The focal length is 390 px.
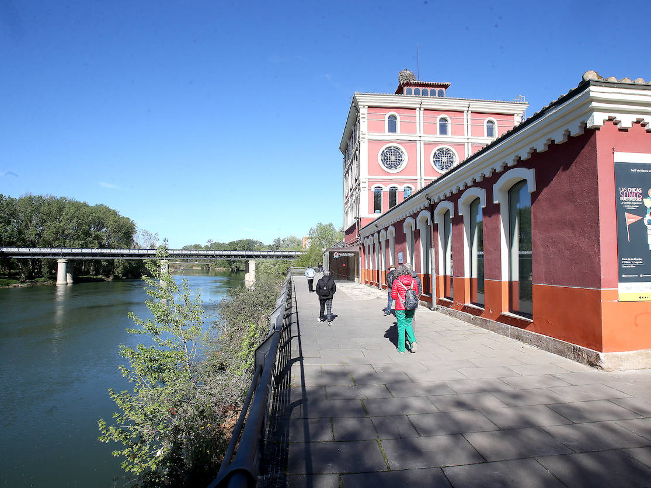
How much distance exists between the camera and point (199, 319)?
1178cm

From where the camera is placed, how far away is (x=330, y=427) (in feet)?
12.4

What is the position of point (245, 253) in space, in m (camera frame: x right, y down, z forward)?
(-12.25, 1.39, 62.26)

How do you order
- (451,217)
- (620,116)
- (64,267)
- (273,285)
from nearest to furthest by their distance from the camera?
1. (620,116)
2. (451,217)
3. (273,285)
4. (64,267)

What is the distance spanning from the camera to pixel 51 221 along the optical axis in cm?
6384

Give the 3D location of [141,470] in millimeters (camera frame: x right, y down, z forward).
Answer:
(-3487, 4324, 7810)

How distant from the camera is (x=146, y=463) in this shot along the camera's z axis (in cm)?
794

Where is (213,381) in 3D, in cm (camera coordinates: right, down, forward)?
(-246, 307, 899)

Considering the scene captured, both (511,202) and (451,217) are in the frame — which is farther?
(451,217)

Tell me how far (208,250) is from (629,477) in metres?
66.9

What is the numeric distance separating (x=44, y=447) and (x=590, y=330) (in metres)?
12.7

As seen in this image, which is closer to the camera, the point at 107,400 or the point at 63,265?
the point at 107,400

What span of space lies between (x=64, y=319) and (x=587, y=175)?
32.2m

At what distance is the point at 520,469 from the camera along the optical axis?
2886 mm

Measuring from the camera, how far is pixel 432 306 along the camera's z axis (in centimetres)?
1266

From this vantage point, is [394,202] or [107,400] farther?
[394,202]

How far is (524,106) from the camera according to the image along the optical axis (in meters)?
34.5

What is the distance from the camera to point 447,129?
33.3m

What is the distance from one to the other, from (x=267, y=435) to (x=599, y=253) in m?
5.05

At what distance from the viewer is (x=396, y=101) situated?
32.0 metres

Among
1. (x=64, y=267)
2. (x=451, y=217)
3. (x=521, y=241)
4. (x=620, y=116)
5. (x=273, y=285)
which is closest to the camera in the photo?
(x=620, y=116)

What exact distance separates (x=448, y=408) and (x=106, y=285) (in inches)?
2566

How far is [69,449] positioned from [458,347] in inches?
392
